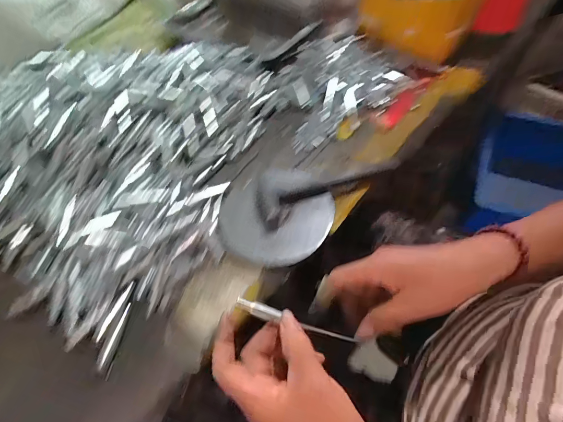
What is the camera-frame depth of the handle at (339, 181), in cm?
40.4
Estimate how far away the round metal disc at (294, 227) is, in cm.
39.1
